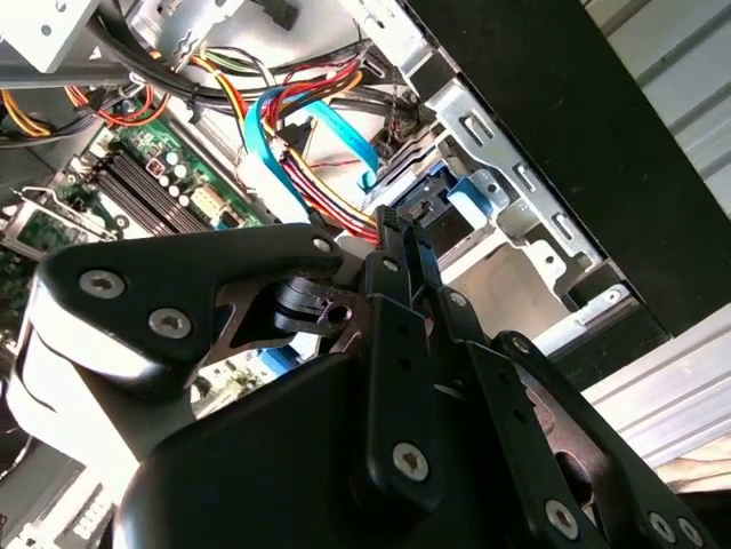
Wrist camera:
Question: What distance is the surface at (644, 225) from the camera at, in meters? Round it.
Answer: about 0.15 m

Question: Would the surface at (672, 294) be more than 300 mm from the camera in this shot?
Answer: nope

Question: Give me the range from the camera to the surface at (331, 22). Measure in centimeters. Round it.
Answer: about 28 cm

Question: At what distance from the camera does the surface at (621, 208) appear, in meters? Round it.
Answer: about 0.14 m

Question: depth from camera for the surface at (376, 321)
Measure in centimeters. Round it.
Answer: about 9 cm

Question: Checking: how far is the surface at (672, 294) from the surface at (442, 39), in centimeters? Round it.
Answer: about 12 cm

